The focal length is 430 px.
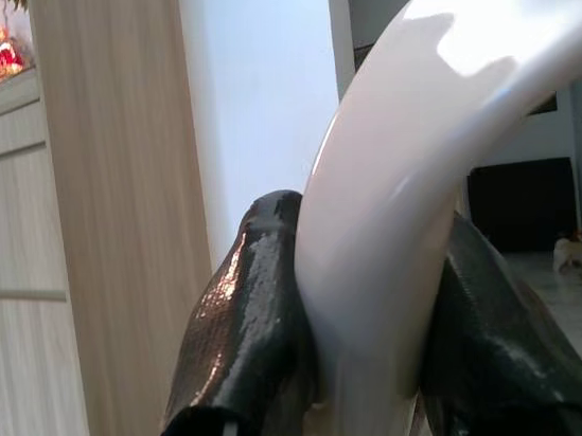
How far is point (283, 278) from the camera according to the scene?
0.062 m

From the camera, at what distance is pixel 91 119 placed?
3.124 ft

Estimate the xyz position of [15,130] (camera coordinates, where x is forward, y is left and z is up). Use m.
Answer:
(0.927, 0.615, 0.195)

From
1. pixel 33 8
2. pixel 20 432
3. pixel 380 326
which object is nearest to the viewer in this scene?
pixel 380 326

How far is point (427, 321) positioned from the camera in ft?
0.208

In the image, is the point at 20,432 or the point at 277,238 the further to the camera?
the point at 20,432

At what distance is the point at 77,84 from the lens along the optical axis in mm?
923

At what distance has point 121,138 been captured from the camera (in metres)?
1.019

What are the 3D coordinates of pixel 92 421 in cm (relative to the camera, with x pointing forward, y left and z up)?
(92.5, 43.1, -44.3)

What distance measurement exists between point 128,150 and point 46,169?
20.5 cm

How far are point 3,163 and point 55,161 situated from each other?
0.589 ft

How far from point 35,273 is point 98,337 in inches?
7.86

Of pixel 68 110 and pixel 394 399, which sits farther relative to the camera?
pixel 68 110

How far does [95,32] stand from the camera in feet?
3.170

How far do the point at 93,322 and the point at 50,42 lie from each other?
0.613 m

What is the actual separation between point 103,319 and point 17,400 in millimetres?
351

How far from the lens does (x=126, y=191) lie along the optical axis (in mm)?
1031

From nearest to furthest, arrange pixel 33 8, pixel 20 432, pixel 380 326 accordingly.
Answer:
pixel 380 326
pixel 33 8
pixel 20 432

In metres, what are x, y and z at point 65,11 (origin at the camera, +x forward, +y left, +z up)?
(0.906, 0.496, 0.455)

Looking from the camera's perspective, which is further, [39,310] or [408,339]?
[39,310]

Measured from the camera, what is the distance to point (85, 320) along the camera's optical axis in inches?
36.47

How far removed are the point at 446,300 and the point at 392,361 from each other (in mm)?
12

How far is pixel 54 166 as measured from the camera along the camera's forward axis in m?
0.877
